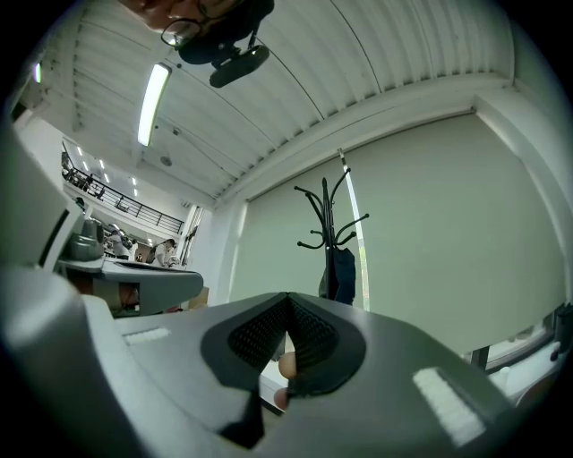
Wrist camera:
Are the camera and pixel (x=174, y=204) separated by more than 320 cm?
Yes.
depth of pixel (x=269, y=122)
Looks like 133.6 cm.
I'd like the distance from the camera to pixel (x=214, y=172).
It's 205.4 cm away.
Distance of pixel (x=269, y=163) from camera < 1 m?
No.
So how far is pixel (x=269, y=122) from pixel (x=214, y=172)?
About 131.3 cm, straight-line.
